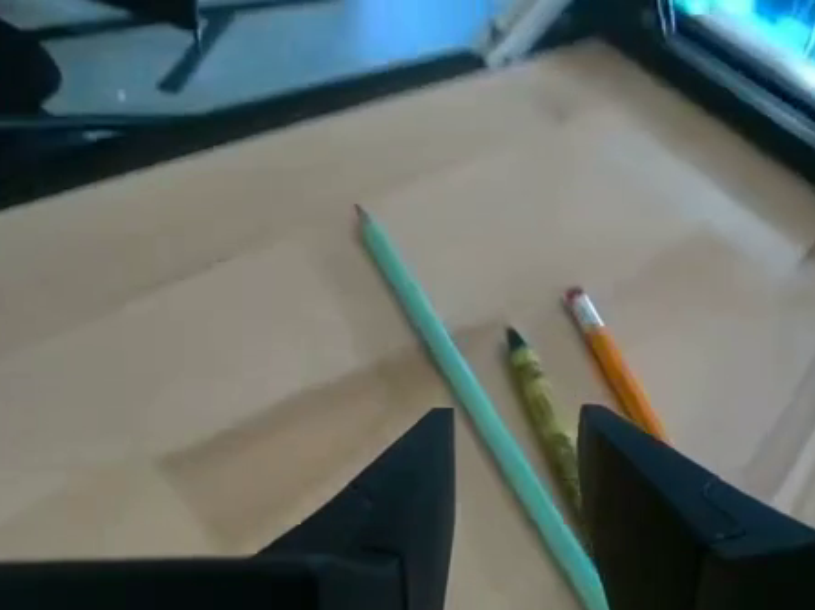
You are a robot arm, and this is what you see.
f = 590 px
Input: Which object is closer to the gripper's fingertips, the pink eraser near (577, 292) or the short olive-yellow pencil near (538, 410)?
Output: short olive-yellow pencil
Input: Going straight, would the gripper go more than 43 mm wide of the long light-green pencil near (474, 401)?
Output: No.
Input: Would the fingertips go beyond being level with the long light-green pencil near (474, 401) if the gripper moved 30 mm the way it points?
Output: No.
